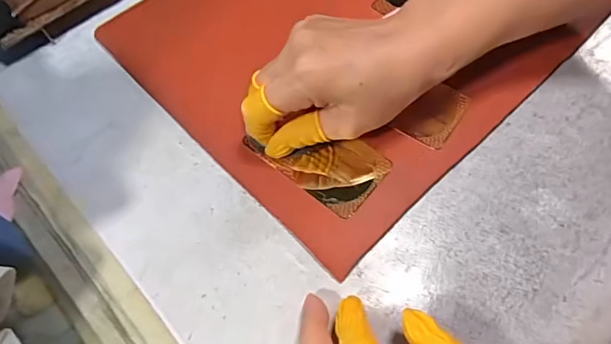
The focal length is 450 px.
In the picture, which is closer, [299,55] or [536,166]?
[299,55]

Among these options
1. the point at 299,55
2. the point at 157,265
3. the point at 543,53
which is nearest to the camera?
the point at 299,55

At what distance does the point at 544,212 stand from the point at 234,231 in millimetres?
185

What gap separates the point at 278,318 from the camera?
0.789 feet

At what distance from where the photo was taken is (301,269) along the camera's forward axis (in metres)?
0.253

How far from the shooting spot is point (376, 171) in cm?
27.3

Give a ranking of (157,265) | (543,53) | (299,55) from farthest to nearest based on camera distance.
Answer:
(543,53) > (157,265) > (299,55)

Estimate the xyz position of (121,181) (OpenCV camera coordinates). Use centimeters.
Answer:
(-11.6, 0.6, 28.6)

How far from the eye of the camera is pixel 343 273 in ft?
0.823

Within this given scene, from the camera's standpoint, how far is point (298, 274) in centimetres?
25.2

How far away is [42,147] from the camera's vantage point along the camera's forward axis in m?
0.301

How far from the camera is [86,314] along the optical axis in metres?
0.249

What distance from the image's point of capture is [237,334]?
0.781 ft

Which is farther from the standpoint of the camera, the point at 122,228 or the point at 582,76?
the point at 582,76

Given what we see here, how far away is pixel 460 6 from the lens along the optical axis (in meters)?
0.239

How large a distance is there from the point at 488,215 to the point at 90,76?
287mm

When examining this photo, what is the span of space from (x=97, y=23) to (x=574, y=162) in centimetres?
35.3

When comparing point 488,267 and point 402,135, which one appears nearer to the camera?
point 488,267

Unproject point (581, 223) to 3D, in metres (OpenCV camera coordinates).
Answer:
(0.162, 0.030, 0.258)

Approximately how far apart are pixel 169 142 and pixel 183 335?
12.4 centimetres

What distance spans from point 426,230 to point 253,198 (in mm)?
106

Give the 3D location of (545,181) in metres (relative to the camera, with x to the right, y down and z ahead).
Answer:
(0.149, 0.006, 0.272)
